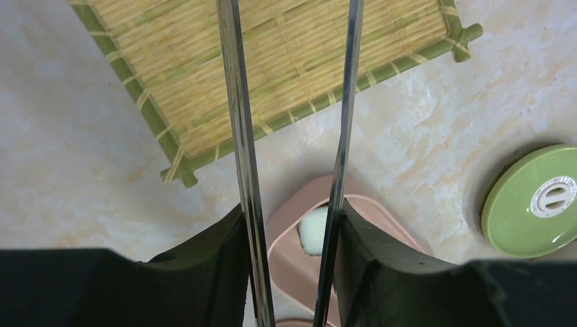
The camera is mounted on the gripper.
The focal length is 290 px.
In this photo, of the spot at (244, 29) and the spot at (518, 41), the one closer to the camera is the spot at (244, 29).
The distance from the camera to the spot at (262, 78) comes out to 19.7 cm.
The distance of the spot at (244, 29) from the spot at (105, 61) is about 9.2 cm.
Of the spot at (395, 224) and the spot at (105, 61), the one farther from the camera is the spot at (395, 224).
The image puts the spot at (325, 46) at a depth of 19.5 cm.
